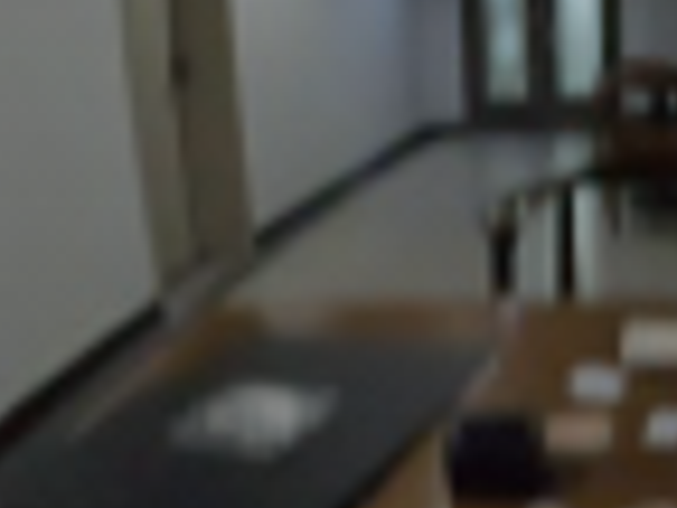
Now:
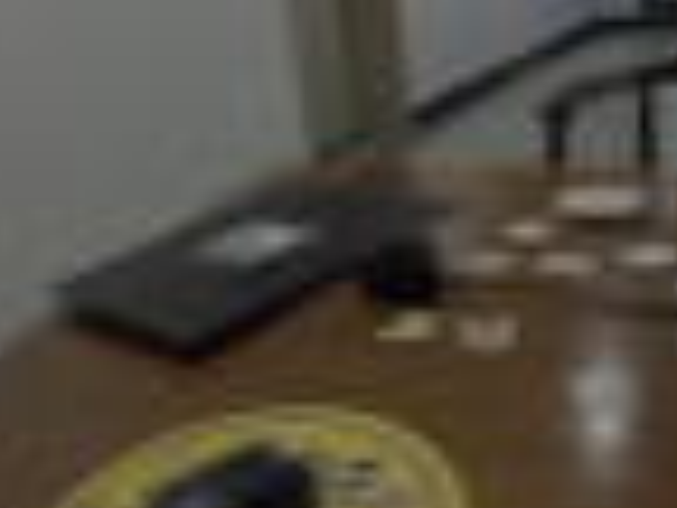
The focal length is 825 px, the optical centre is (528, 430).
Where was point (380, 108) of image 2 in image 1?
[221, 231]
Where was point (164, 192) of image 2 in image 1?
[15, 331]
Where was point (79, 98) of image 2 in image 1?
out of view
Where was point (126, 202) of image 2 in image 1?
out of view
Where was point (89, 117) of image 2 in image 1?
out of view
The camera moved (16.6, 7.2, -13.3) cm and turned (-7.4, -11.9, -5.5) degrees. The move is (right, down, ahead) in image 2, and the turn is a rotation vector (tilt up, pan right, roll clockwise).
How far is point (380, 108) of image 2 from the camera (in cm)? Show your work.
In image 1: (221, 231)
Lens distortion: too large to triangulate
Estimated depth ≈ 364.2 cm
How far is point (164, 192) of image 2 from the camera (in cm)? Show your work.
In image 1: (15, 331)
Lens distortion: too large to triangulate
Estimated depth ≈ 233.0 cm
